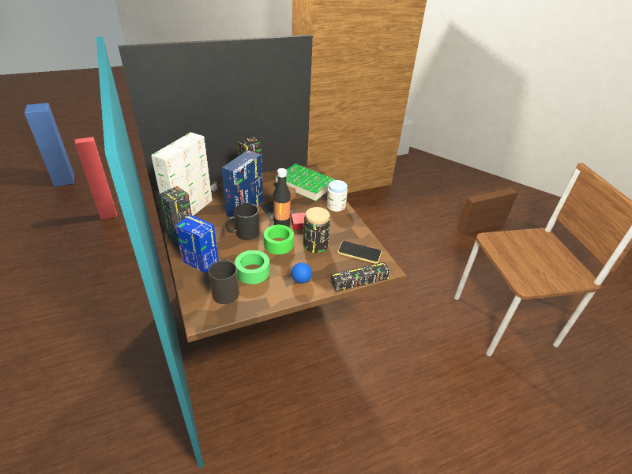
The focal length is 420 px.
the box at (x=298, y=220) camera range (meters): 1.6
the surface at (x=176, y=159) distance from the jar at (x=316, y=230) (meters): 0.5
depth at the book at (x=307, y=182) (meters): 1.8
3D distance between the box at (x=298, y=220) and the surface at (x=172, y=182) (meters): 0.5
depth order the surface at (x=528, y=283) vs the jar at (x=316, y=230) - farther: surface at (x=528, y=283)
